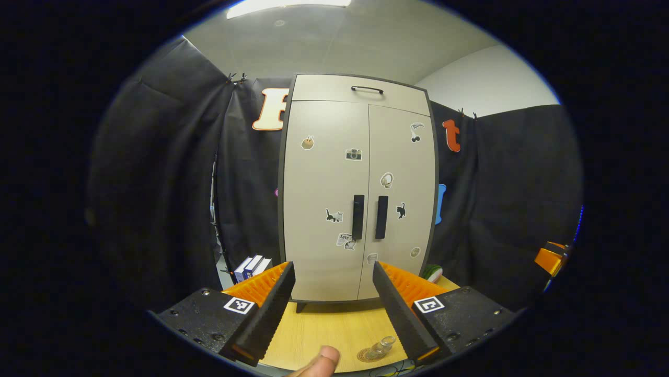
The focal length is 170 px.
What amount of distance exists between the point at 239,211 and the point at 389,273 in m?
0.868

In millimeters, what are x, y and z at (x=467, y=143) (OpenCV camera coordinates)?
(900, -366, 813)

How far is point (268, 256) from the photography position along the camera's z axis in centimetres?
83.8

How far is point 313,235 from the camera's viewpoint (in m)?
0.471

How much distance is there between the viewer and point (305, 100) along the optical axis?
466 mm

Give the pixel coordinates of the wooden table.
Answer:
[323,329]

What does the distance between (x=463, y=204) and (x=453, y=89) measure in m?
1.736

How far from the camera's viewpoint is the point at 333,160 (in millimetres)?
468

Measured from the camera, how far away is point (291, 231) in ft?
1.533

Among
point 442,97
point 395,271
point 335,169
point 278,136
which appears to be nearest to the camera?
point 395,271

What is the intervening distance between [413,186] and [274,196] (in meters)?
0.652

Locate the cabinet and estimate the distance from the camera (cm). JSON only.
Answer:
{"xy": [358, 193], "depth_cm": 47.3}

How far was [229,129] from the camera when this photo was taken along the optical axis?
0.724m

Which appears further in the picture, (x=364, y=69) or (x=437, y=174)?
(x=364, y=69)

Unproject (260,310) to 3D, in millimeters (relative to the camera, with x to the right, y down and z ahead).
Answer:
(-42, 77, 65)

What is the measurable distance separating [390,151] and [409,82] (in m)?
2.214

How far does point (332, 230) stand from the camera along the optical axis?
1.552 ft

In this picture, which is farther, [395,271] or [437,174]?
[437,174]

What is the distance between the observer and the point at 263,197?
0.816 metres
